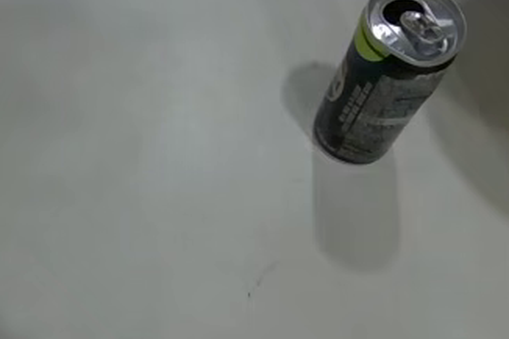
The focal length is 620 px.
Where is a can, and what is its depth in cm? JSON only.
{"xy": [400, 44], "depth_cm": 29.7}
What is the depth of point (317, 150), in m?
0.39
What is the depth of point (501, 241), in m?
0.38
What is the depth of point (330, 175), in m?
0.38
